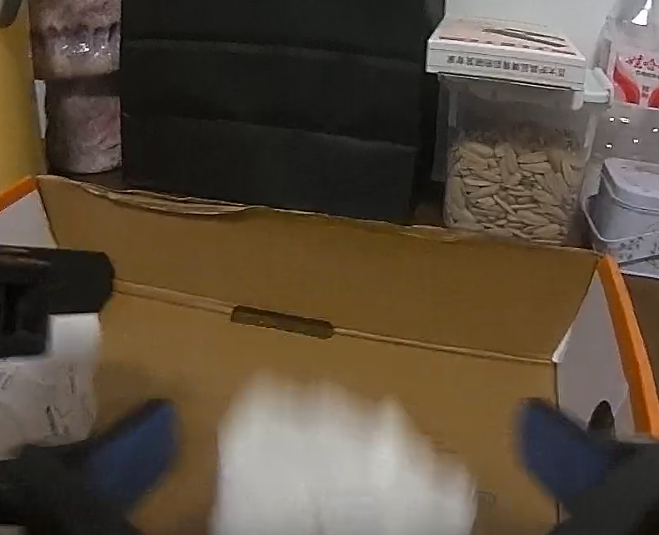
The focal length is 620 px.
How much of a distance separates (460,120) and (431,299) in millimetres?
160

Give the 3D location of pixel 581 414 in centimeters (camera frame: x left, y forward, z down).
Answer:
(-10.8, 24.7, 6.4)

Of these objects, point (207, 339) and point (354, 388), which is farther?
point (207, 339)

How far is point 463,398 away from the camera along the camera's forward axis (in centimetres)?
29.4

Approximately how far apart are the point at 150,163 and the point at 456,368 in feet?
1.07

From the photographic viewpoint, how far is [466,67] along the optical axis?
1.163ft

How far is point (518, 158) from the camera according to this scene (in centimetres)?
41.4

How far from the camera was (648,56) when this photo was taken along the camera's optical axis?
0.41m

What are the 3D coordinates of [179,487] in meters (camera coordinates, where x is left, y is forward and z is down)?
(0.063, 0.244, 0.092)

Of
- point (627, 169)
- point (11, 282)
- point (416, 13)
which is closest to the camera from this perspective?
point (11, 282)

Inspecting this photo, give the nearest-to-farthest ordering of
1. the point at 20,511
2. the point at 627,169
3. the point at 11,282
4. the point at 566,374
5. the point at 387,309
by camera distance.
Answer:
the point at 20,511 < the point at 11,282 < the point at 566,374 < the point at 387,309 < the point at 627,169

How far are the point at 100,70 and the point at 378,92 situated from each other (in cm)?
24.2

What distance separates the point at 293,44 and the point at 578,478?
1.276 feet

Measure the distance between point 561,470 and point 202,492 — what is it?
0.17m

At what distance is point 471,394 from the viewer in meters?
0.29

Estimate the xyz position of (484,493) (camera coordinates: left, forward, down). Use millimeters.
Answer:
(-64, 241, 94)

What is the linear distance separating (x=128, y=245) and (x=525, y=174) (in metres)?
0.27

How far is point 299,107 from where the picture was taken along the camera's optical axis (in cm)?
45.2

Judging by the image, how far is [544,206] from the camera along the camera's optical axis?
0.43 metres

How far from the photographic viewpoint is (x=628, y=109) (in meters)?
0.44

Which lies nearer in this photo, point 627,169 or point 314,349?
point 314,349

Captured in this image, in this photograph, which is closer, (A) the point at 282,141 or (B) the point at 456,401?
(B) the point at 456,401

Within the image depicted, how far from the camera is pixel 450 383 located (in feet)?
0.99
